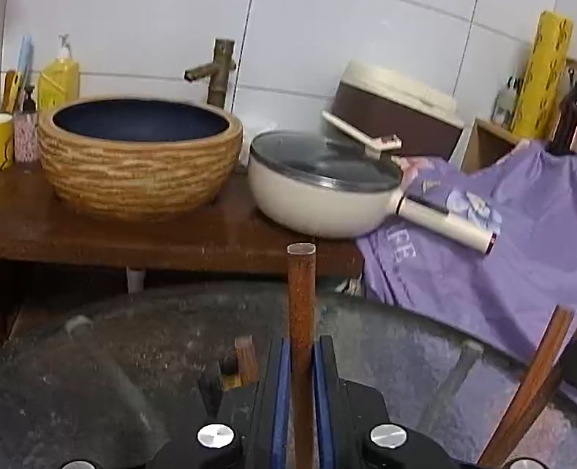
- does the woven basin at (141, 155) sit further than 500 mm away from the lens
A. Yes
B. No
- A
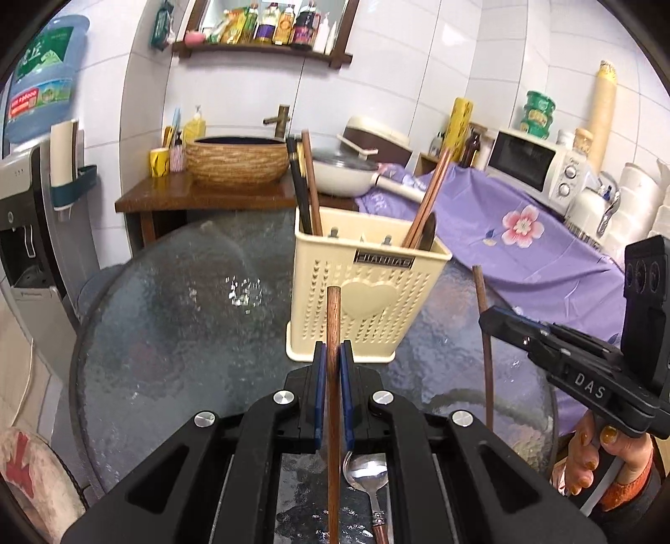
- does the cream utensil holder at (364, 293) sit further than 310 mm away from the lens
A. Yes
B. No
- B
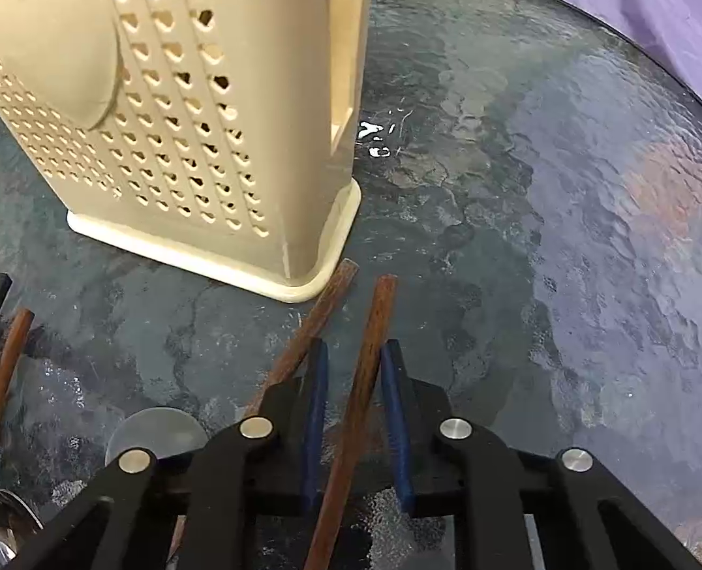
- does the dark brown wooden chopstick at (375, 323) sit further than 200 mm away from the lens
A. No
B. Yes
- A
